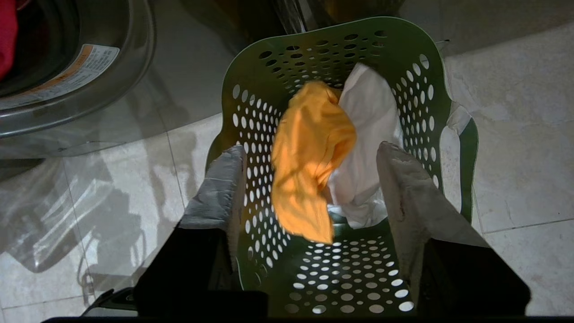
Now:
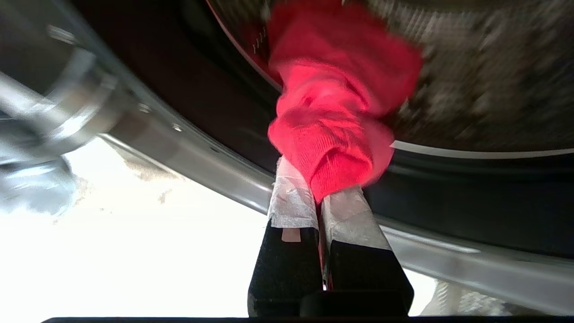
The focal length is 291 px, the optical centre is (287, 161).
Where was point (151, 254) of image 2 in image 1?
[139, 195]
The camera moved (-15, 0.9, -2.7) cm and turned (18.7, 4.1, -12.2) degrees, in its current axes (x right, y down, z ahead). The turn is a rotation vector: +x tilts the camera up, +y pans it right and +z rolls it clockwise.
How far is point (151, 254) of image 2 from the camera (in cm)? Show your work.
Match in image 1: (139, 195)
Lens distortion: small
Without the rotation = (139, 195) rotated by (-18.7, -4.1, 12.2) degrees = (83, 262)
Disparity in x = 83 - 151 = -68 px
Pixels from centre = 83 - 287 = -204 px
Depth = (focal length × move right - pixels from centre × move ahead) / disparity = (291 × (-15) - (-204) × (-2.7)) / (-68) = (-4365 - 550.8) / (-68) = -4915.8 / (-68) = 72.3 cm
